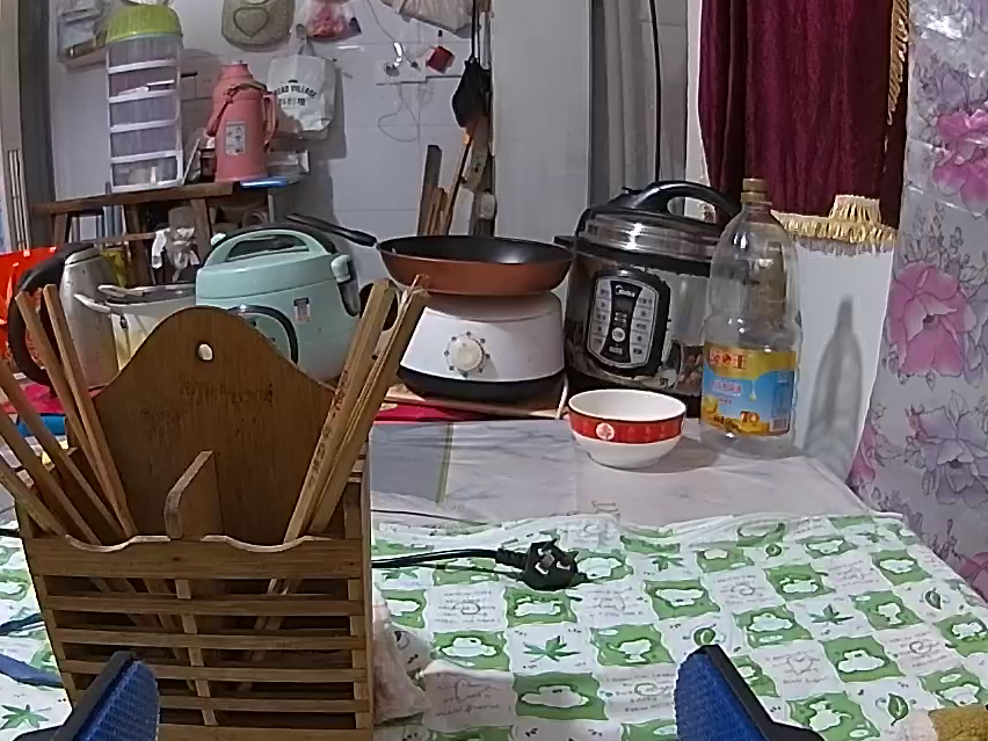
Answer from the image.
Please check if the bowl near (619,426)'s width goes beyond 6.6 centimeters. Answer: yes
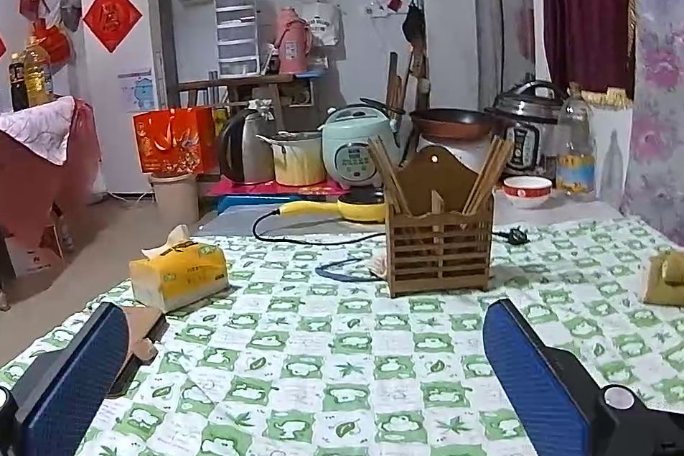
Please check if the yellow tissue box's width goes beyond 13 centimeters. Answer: no
